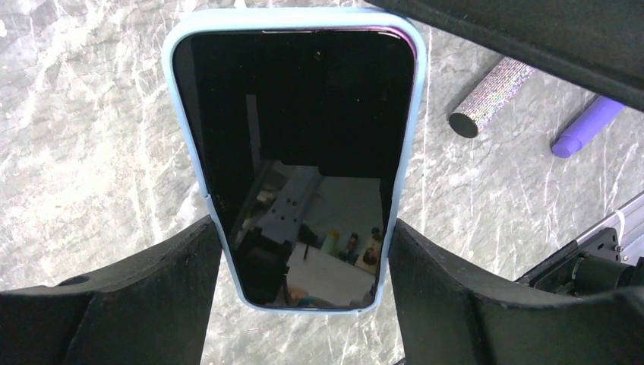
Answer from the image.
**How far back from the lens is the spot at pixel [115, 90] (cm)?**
Close to 26.2 centimetres.

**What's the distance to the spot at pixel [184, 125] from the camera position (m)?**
Roughly 0.104 metres.

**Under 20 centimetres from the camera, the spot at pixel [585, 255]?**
Nope.

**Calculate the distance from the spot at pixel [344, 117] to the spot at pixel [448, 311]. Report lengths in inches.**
I get 2.4 inches.

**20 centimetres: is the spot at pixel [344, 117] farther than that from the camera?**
Nope.

